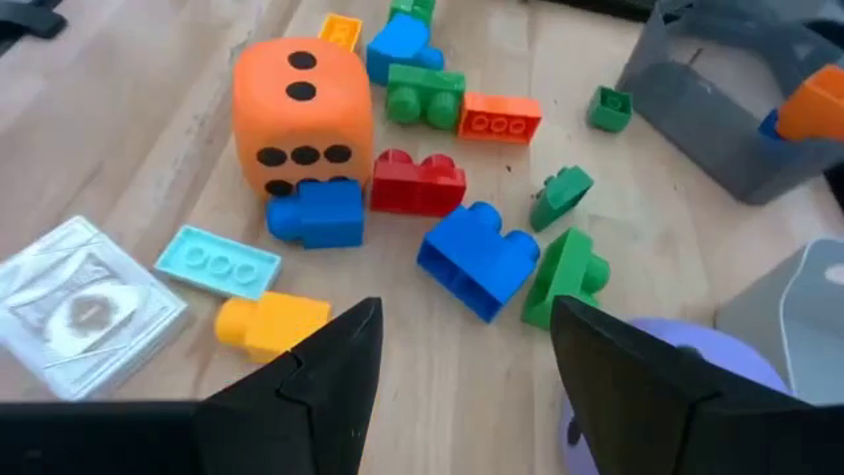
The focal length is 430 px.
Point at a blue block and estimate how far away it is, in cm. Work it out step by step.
Position in the image: (482, 263)
Edges: (441, 222), (518, 288)
Span in the image = sqrt((518 - 441)^2 + (288 - 222)^2) = 101 px
Actual span ≈ 6.3 cm
Distance = focal length * actual span / span in the image = 430 * 6.3 / 101 = 26.8 cm
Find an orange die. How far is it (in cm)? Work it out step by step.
Position in the image: (300, 87)
Edges: (292, 38), (311, 179)
Span in the image = sqrt((311 - 292)^2 + (179 - 38)^2) = 142 px
Actual span ≈ 8.8 cm
Distance = focal length * actual span / span in the image = 430 * 8.8 / 142 = 26.6 cm
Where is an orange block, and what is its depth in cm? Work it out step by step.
Position in the image: (499, 118)
Edges: (462, 115), (539, 122)
Span in the image = sqrt((539 - 462)^2 + (122 - 115)^2) = 77 px
Actual span ≈ 6.5 cm
Distance = focal length * actual span / span in the image = 430 * 6.5 / 77 = 36.3 cm
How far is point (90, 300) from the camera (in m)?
0.226
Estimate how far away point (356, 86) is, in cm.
25.2
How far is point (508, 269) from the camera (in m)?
0.264
